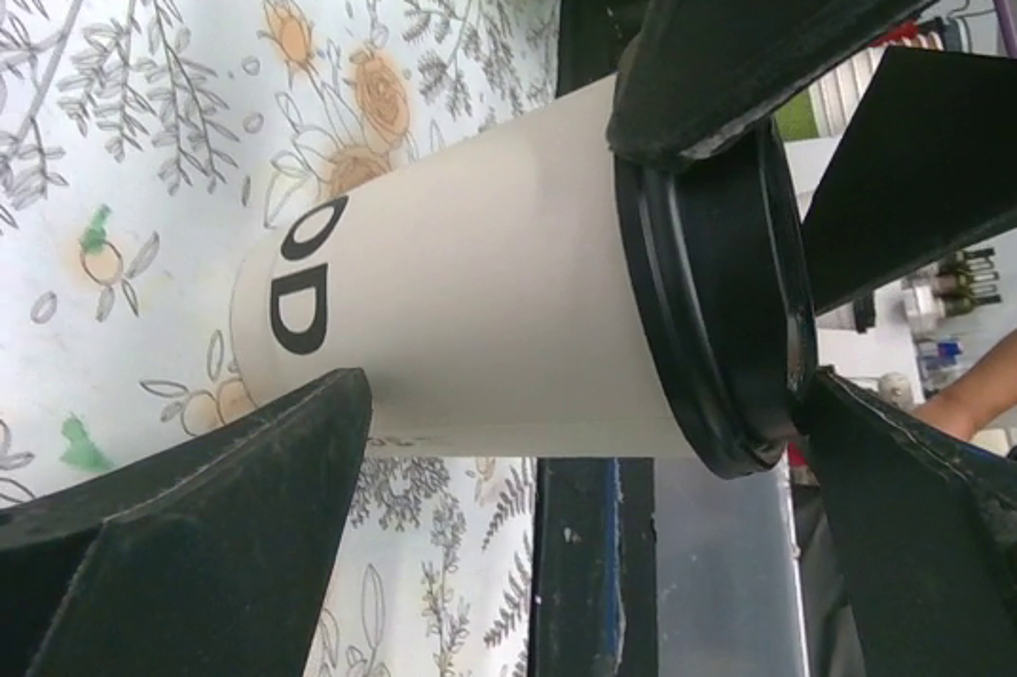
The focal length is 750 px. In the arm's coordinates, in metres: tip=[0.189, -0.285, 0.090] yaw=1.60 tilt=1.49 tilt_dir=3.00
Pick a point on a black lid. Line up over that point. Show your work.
Black lid: at (710, 232)
Where the gripper would land: (585, 386)
Error right in the picture ≈ -0.030 m, ignoring height (the point only appears right of the landing spot because of the viewpoint)
Error up in the picture ≈ 0.009 m
Picture right, in the arm's axes = (cos(yaw), sin(yaw)) = (cos(1.60), sin(1.60)) = (-0.029, 1.000)
Picture up, in the arm's axes = (-sin(yaw), cos(yaw)) = (-1.000, -0.029)
Move = error right × picture right + error up × picture up = -0.030 × (-0.029, 1.000) + 0.009 × (-1.000, -0.029) = (-0.008, -0.030) m
New position = tip + move = (0.189, -0.285) + (-0.008, -0.030) = (0.181, -0.315) m
Length of the move = √((-0.008)² + (-0.030)²) = 0.031 m
Already lined up (within 0.02 m)? 0.031 ≥ 0.02, so no
